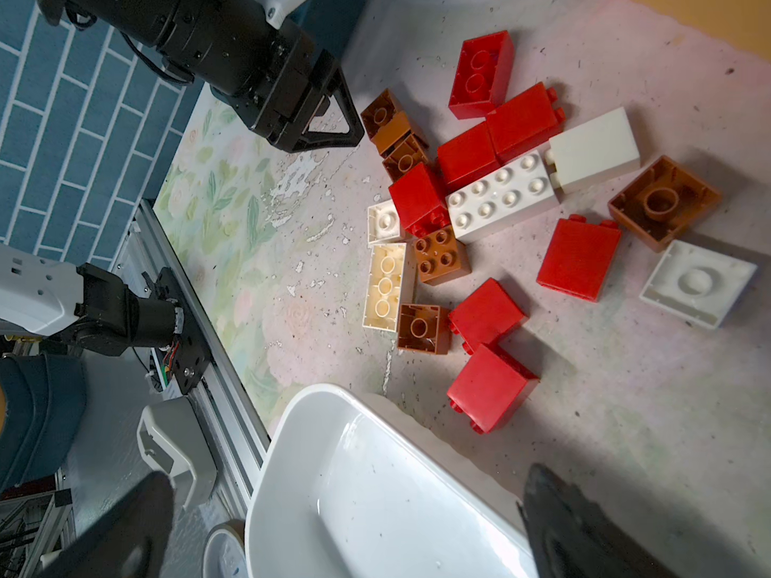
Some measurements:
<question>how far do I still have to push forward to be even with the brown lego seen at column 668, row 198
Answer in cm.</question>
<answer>around 12.2 centimeters</answer>
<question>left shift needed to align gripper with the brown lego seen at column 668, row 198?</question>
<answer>no</answer>
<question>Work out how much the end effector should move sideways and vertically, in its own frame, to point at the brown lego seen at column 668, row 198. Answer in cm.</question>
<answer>right: 17.1 centimeters, then up: 3.8 centimeters</answer>
